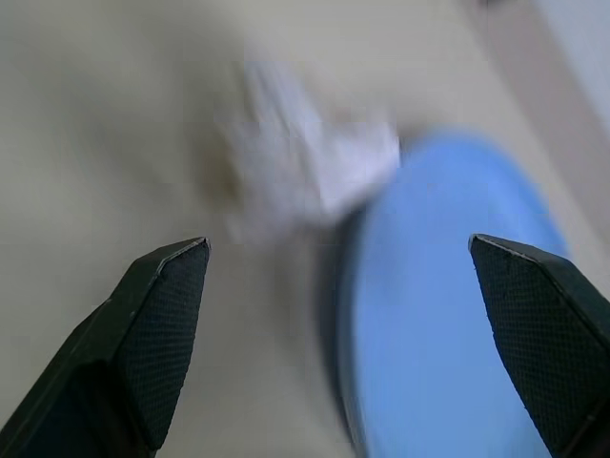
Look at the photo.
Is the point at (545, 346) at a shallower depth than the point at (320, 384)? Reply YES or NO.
YES
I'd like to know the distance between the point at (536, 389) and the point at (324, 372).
approx. 2.8 inches
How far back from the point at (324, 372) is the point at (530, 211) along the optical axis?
approx. 4.1 inches
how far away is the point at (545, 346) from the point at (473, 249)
approx. 1.3 inches
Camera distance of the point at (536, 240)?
approx. 9.3 inches
